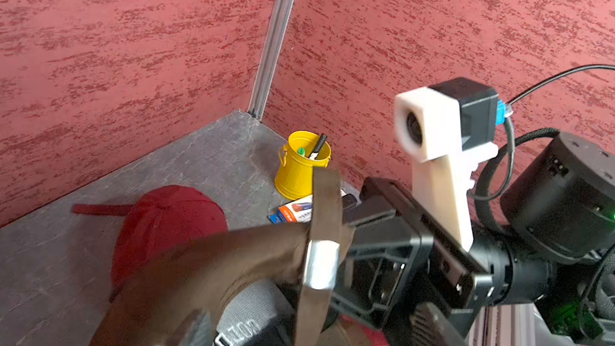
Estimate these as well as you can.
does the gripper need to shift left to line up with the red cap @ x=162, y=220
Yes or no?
Yes.
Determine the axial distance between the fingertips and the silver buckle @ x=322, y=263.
5.7 centimetres.
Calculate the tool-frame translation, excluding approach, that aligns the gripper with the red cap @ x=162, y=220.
Left 20.6 centimetres, then down 21.1 centimetres.
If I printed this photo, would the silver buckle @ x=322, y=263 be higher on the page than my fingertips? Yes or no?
Yes.
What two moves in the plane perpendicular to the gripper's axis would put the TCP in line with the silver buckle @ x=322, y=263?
Right 0.5 centimetres, then down 3.9 centimetres.
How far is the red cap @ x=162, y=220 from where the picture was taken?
45.0 centimetres.
